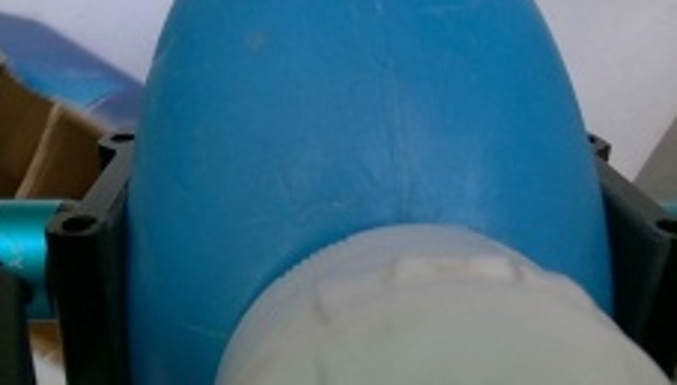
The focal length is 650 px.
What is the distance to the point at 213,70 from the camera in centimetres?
8.1

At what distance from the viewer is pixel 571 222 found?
0.09m

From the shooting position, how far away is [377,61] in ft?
0.26

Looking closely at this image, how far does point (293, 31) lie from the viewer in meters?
0.08

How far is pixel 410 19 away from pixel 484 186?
0.076 feet

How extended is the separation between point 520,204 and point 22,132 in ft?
1.32

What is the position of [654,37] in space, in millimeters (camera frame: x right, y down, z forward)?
(196, -97, 412)

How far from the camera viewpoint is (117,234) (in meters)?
0.08

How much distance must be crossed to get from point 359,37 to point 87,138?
230mm

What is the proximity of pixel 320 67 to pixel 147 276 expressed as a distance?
3.4 centimetres

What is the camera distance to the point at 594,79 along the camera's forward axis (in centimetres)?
41.6

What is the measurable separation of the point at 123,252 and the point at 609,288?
6.6 cm

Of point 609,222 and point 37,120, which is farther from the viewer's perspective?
point 37,120

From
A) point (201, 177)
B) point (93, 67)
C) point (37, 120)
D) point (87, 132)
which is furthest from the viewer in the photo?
point (37, 120)

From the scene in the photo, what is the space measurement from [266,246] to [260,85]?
20 mm

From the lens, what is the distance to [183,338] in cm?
7.7

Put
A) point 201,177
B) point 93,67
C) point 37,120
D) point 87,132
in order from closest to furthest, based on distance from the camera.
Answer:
1. point 201,177
2. point 87,132
3. point 93,67
4. point 37,120

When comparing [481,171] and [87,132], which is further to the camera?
[87,132]

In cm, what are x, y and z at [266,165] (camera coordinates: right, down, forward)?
(-0.9, -0.3, 7.7)

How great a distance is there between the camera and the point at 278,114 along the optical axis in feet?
0.26

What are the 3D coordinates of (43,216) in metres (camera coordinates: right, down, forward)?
(-0.041, 0.003, 0.088)

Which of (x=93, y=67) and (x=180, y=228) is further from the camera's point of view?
(x=93, y=67)

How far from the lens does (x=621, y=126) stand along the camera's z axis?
1.386ft
